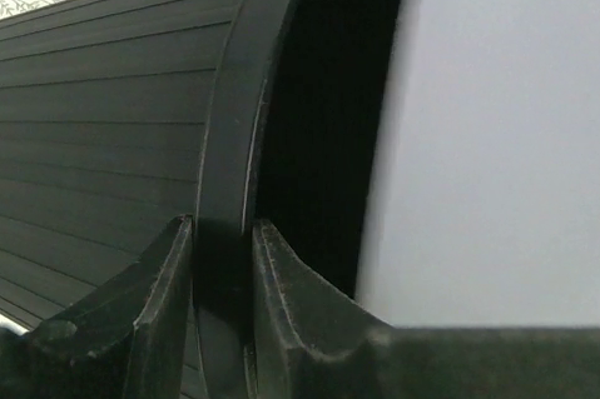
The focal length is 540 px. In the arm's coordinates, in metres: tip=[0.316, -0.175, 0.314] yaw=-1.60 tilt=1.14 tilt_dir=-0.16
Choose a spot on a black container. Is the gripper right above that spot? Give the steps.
Black container: pixel (196, 73)
Going straight down, the gripper lands at: (222, 227)
Error right in the picture: about -0.007 m
Error up in the picture: about 0.048 m
Picture right, in the arm's axes = (cos(yaw), sin(yaw)) = (cos(-1.60), sin(-1.60)) = (-0.029, -1.000)
Picture up, in the arm's axes = (-sin(yaw), cos(yaw)) = (1.000, -0.029)
Move = error right * picture right + error up * picture up = -0.007 * (-0.029, -1.000) + 0.048 * (1.000, -0.029) = (0.048, 0.006) m
Goal = tip + move = (0.316, -0.175) + (0.048, 0.006) = (0.364, -0.169) m
Length of the move = sqrt(0.048^2 + 0.006^2) = 0.048 m
Lined up (within 0.02 m)? 0.048 >= 0.02, so no
